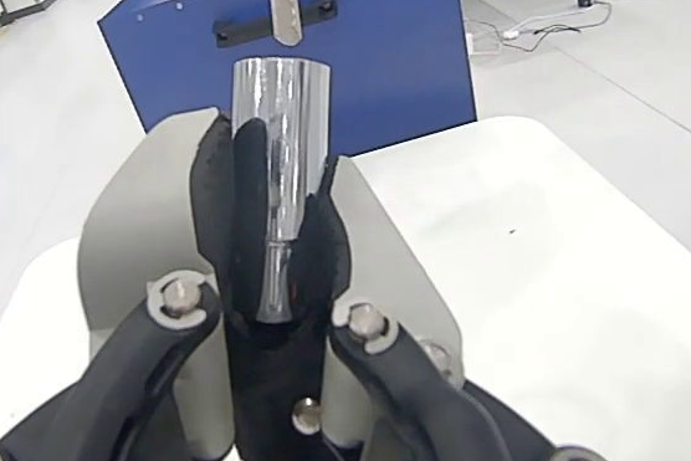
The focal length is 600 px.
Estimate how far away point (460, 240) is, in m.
0.512
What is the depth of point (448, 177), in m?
0.601
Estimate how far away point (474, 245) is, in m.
0.501
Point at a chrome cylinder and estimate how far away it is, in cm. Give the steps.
Pixel: (285, 97)
Opposite edges: (270, 322), (283, 58)
Apparent size = √((283 − 270)² + (322 − 58)²) = 264 px
True size ≈ 5.1 cm
Depth = focal length × true size ÷ apparent size = 600 × 5.1 ÷ 264 = 11.6 cm
